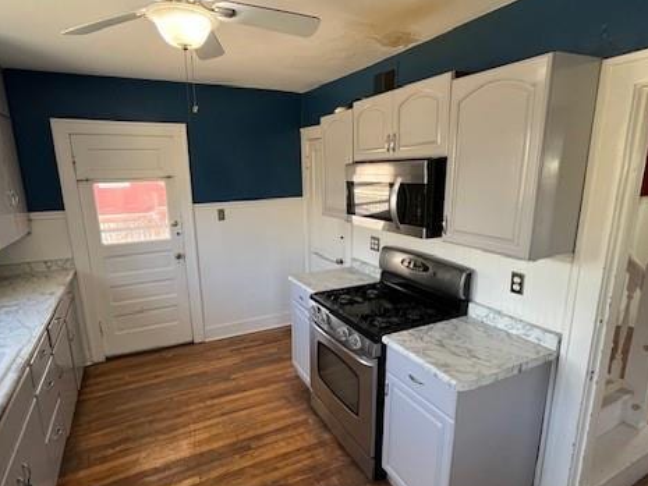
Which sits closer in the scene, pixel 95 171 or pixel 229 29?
pixel 229 29

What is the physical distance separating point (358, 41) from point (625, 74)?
4.53ft

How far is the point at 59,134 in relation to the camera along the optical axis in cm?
285

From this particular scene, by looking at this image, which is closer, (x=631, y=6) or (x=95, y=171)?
(x=631, y=6)

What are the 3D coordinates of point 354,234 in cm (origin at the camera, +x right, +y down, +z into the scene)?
(24, -6, 314)

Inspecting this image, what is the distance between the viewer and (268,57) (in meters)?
2.58

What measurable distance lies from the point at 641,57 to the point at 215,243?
316 cm

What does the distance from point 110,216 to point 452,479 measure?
312 centimetres

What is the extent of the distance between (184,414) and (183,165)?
2.10 metres

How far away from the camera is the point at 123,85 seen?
9.88 feet

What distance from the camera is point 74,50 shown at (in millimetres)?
2290

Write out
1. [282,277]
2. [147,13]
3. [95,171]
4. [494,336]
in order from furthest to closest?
1. [282,277]
2. [95,171]
3. [494,336]
4. [147,13]

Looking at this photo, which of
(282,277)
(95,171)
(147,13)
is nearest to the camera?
(147,13)

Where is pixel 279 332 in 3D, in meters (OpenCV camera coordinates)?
(-0.50, 0.97, 3.94)

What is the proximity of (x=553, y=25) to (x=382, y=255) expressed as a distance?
1519 mm

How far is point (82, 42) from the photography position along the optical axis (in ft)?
7.04

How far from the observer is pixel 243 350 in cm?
352

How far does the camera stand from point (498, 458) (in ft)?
5.60

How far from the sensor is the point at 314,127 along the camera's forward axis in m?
3.64

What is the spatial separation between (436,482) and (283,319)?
8.65 feet

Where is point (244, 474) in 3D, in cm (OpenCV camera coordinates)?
(-47, 133, 206)

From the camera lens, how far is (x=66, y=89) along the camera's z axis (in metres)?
2.84
